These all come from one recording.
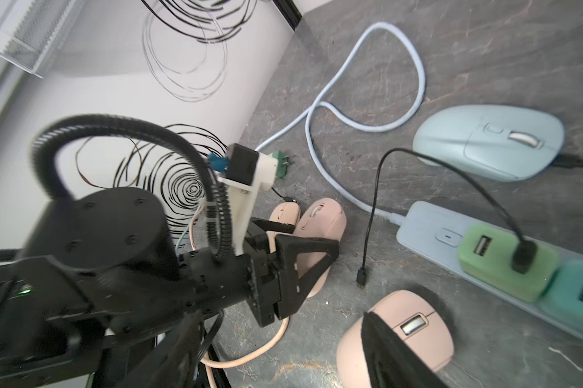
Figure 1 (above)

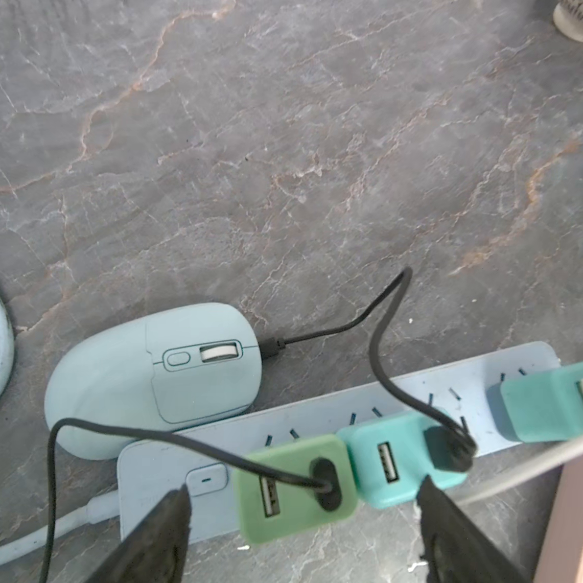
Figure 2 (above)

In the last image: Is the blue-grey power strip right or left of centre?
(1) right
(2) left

(2)

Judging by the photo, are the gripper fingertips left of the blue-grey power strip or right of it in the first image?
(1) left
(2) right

(1)

